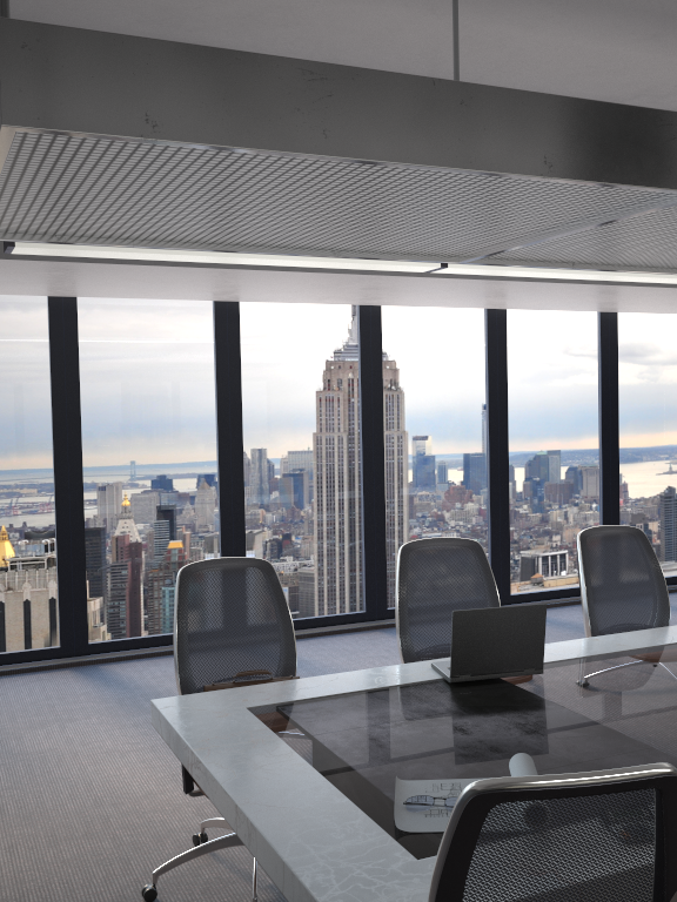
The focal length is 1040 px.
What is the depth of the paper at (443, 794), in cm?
268.1
